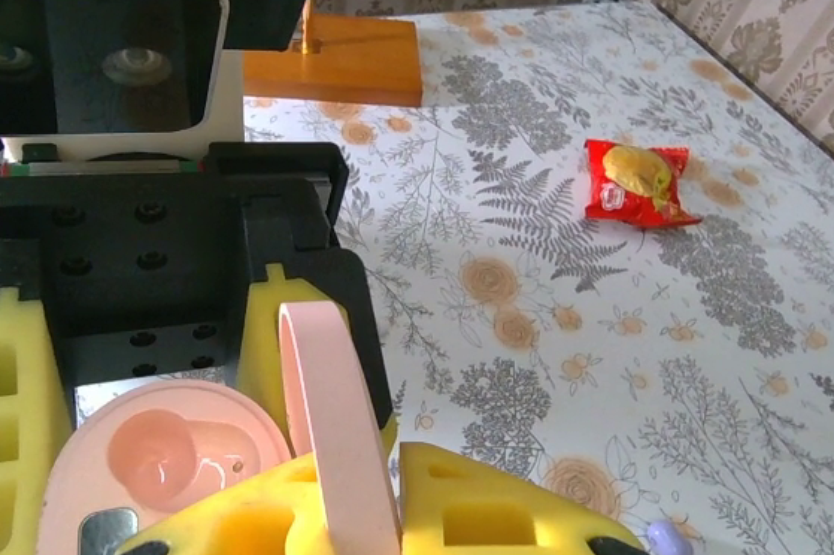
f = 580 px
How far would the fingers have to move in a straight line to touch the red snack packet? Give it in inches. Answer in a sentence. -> The red snack packet is 16.4 inches away.
